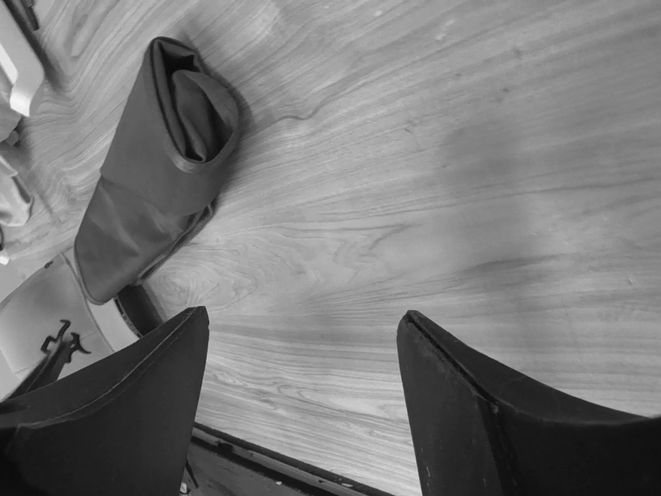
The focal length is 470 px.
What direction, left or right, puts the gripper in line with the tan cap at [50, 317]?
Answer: left
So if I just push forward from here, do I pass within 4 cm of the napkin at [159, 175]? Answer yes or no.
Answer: no
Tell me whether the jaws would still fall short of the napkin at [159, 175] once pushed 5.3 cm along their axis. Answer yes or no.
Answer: yes
